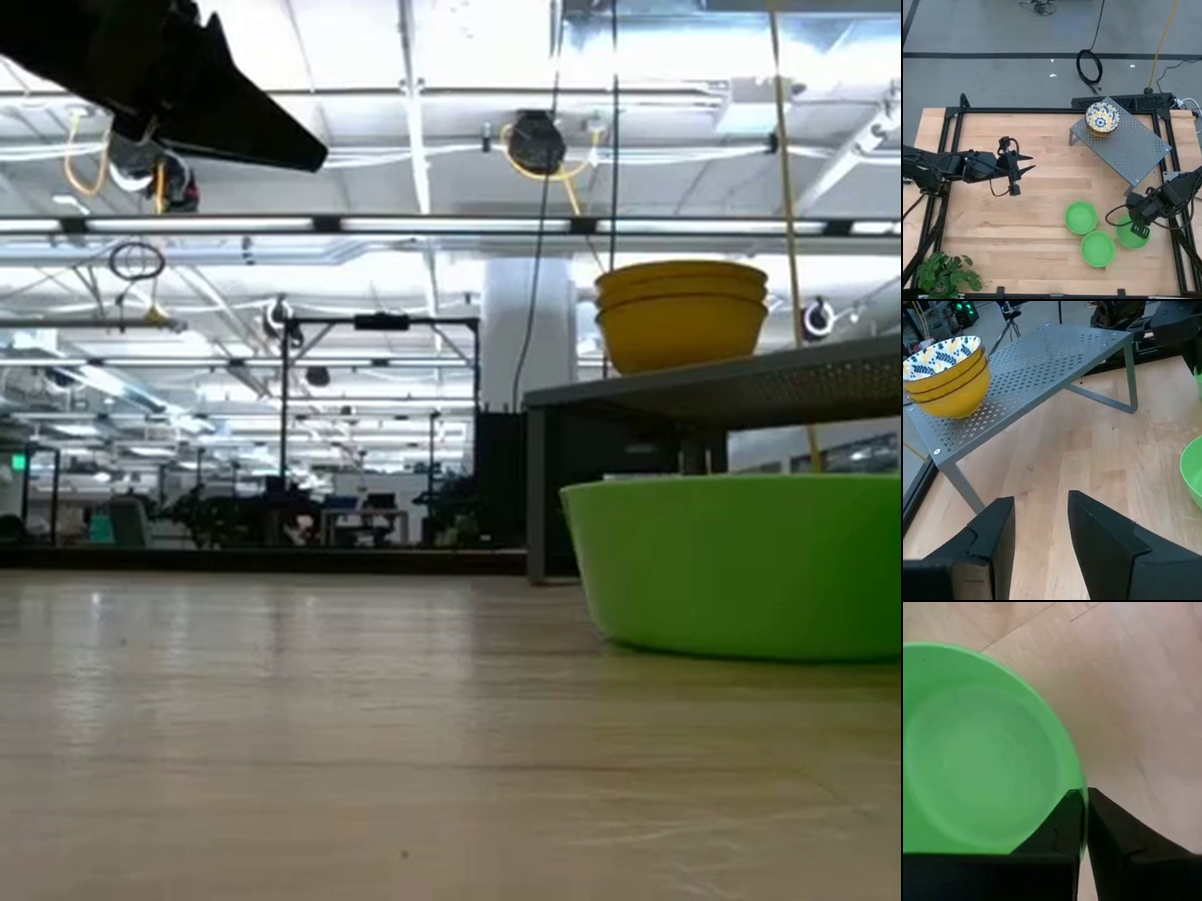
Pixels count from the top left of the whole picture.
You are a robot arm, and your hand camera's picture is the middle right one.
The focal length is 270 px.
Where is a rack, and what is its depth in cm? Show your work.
Location: (1035, 376)
Opposite edges: (935, 464), (1132, 337)
Size in pixels = sqrt((1132 - 935)^2 + (464 - 337)^2) = 234 px
True size ≈ 30.9 cm
Depth = focal length * true size / size in pixels = 270 * 30.9 / 234 = 35.7 cm
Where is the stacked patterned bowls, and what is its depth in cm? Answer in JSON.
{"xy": [944, 372], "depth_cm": 29.4}
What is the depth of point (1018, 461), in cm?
46.8
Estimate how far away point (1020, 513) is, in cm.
38.7
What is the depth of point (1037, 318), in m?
3.09
